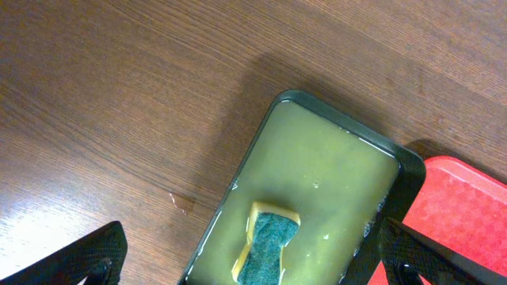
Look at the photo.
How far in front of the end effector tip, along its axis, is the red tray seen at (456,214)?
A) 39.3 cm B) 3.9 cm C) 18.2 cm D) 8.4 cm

C

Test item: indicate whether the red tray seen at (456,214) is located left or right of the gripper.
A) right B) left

A

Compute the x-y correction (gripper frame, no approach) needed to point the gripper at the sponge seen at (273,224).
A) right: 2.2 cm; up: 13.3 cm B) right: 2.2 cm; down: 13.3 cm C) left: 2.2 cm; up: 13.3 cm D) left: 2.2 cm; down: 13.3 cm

B

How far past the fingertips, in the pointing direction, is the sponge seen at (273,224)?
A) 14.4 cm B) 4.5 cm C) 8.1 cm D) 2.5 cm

A

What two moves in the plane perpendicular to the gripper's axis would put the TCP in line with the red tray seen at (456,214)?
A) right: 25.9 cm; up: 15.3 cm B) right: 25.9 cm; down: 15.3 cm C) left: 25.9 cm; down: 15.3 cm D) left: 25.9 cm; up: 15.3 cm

B

